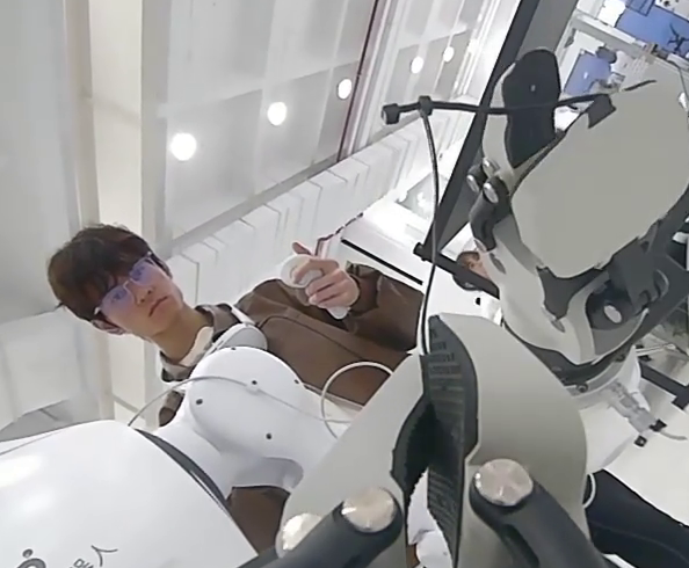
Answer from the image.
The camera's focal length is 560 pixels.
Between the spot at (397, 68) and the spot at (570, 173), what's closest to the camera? spot at (570, 173)
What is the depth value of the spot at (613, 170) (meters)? 0.17
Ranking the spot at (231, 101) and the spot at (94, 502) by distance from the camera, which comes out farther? spot at (231, 101)
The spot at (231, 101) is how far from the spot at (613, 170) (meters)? 4.20
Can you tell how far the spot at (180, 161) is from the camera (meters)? 4.01
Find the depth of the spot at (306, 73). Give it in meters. 4.57
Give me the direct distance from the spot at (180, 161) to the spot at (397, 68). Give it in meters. 2.22
